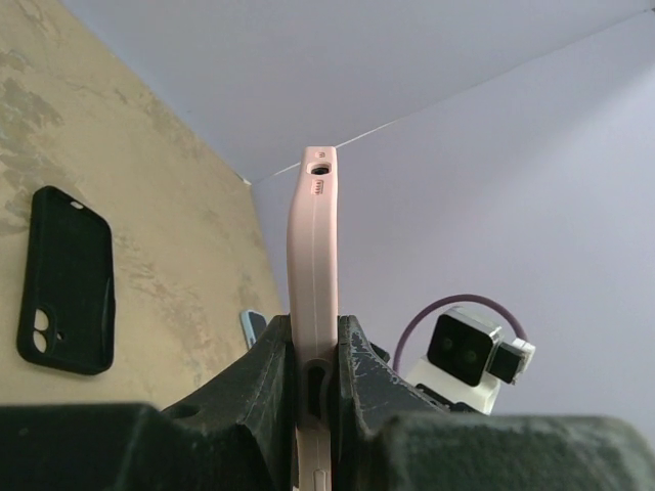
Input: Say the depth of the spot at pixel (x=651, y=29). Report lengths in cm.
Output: 84.4
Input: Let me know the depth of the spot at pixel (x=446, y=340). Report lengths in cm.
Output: 29.8
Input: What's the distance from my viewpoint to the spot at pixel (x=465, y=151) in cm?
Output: 88.0
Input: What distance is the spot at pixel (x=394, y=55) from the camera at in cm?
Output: 77.8
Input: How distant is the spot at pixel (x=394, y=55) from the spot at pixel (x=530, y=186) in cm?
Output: 35.0
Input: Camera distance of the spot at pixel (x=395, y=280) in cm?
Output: 83.8
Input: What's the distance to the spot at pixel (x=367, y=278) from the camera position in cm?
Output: 85.5
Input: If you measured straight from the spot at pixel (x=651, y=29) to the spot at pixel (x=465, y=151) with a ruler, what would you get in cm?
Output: 43.6
